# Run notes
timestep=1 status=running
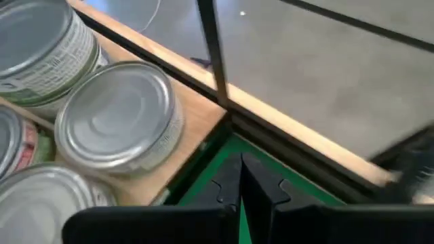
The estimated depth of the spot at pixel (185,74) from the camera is 24 centimeters.
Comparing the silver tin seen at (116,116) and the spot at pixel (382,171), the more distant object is the spot at pixel (382,171).
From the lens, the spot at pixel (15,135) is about 16 centimeters away.
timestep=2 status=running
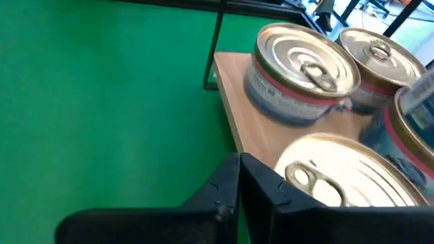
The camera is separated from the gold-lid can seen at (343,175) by 12 centimeters.
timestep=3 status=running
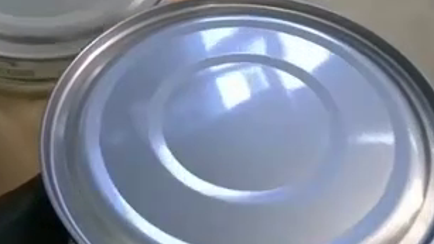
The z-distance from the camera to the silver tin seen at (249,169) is 9 centimeters.
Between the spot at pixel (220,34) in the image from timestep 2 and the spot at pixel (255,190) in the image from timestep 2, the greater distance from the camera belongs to the spot at pixel (220,34) in the image from timestep 2.
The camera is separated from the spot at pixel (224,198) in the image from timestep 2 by 6 centimeters.
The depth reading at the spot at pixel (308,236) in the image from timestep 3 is 9 centimeters.
